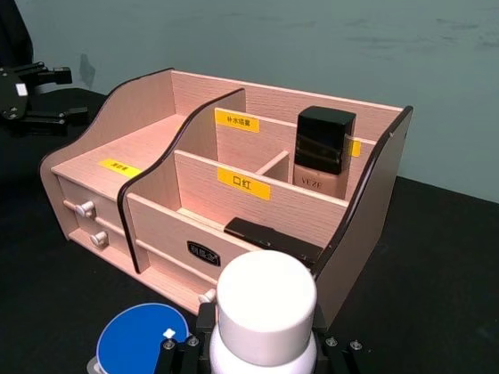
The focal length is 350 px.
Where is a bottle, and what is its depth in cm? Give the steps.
Pixel: (326, 128)
Endpoints: (296, 148), (347, 154)
Span in the image = sqrt((347 - 296)**2 + (154 - 148)**2) = 51 px
Physical span ~ 3.8 cm
Depth = focal length * physical span / span in the image = 350 * 3.8 / 51 = 26.1 cm
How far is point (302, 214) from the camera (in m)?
0.253
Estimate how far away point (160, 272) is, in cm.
31.8
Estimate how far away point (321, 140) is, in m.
0.252
